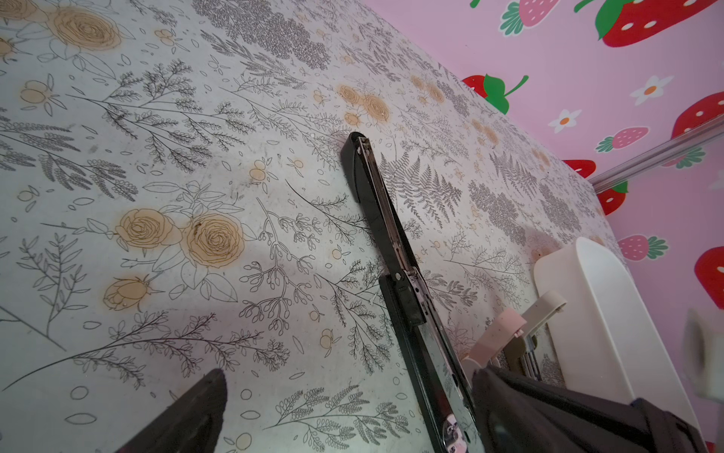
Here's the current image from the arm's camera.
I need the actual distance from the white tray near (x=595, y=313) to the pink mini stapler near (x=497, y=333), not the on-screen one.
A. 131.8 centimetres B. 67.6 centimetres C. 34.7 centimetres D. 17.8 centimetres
D
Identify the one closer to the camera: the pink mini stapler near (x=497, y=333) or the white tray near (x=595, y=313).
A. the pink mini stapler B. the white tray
A
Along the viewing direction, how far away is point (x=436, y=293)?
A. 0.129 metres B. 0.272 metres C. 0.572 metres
B
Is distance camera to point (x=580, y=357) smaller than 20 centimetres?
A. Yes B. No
B
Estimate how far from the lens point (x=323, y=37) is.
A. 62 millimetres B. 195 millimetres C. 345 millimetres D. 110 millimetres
C
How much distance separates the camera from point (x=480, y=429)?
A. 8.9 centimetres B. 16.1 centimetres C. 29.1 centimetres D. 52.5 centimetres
A
